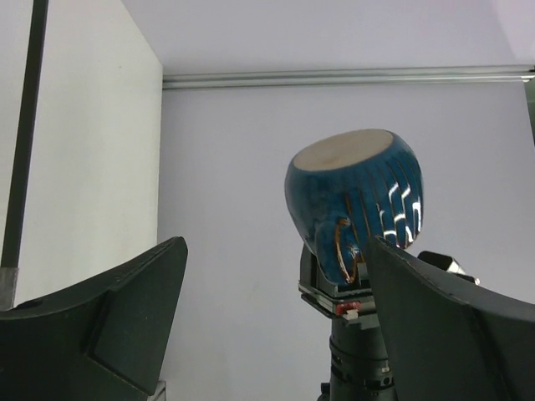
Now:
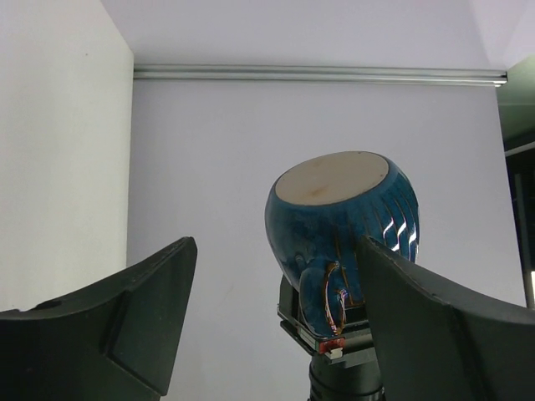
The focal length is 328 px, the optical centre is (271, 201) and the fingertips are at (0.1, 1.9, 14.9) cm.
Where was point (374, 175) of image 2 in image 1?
[380, 144]
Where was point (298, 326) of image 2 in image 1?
[317, 294]
